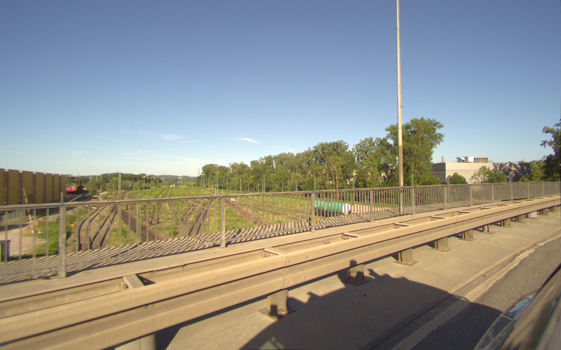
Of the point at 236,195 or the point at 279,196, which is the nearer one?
the point at 236,195

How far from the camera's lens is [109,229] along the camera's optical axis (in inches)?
2411

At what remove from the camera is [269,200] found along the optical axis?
6351 mm

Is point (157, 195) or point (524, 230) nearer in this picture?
point (157, 195)

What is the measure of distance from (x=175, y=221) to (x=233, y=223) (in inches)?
702

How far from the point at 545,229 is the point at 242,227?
53.4m

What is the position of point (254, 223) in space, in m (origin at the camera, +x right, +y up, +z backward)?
(-5.06, -11.35, -65.54)

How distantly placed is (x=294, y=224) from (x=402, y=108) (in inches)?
2245

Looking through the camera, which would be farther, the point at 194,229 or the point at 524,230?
the point at 194,229

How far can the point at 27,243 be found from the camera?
4710 centimetres

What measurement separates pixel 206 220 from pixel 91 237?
2596 centimetres

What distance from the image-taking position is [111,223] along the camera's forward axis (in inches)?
2701

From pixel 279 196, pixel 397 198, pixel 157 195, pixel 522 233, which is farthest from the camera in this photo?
pixel 397 198

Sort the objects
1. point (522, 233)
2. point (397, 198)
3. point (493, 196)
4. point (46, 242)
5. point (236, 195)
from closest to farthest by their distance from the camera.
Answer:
1. point (236, 195)
2. point (522, 233)
3. point (397, 198)
4. point (493, 196)
5. point (46, 242)

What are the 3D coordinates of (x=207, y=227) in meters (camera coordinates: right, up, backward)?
(-14.94, -11.51, -62.37)

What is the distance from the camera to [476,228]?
288 inches

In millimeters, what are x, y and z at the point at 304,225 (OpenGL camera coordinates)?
(5924, -11299, -63167)

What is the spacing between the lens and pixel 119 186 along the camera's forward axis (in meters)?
54.7

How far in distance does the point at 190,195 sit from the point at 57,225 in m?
74.4

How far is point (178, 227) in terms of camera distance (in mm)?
61545

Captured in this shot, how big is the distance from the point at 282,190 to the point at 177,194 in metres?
2.30

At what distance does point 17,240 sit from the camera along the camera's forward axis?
49.6 meters

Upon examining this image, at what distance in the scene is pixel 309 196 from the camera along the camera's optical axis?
704 centimetres
